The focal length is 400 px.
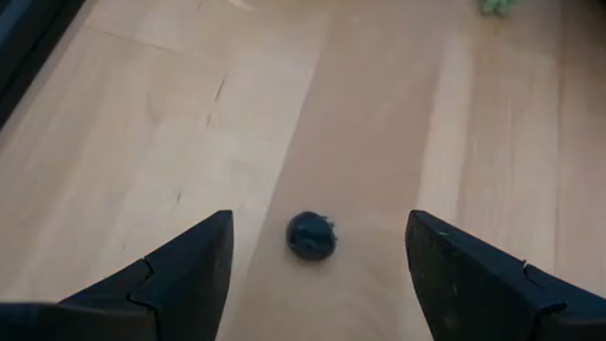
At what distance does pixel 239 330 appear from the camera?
0.116 metres

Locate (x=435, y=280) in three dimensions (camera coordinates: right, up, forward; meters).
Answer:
(0.029, -0.024, 0.090)

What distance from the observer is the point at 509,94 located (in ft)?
0.502

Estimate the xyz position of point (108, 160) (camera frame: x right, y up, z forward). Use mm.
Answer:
(-66, 3, 132)

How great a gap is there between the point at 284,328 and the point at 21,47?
0.133 metres

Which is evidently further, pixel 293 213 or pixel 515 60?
pixel 515 60

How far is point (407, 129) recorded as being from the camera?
0.474ft

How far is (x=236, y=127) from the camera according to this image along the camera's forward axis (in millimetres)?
140

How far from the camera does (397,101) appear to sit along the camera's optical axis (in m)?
0.149

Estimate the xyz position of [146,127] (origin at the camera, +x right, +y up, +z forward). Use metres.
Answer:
(-0.055, 0.015, 0.137)

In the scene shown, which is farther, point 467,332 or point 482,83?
point 482,83

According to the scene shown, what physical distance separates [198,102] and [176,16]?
0.042 metres

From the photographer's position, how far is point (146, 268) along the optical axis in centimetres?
6.8

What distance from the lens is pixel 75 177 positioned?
129 millimetres

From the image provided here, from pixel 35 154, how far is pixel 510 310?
0.470 feet

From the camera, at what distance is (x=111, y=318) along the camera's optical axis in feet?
0.145

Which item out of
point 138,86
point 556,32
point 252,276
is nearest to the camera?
point 252,276

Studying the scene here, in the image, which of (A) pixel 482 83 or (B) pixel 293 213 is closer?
(B) pixel 293 213

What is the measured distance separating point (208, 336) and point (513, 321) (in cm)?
5.7

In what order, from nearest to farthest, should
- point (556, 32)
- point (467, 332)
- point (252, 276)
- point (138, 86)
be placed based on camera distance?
1. point (467, 332)
2. point (252, 276)
3. point (138, 86)
4. point (556, 32)

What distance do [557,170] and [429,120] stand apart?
4.7 centimetres

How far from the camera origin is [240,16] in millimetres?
158

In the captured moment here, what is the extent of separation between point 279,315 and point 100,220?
0.064m
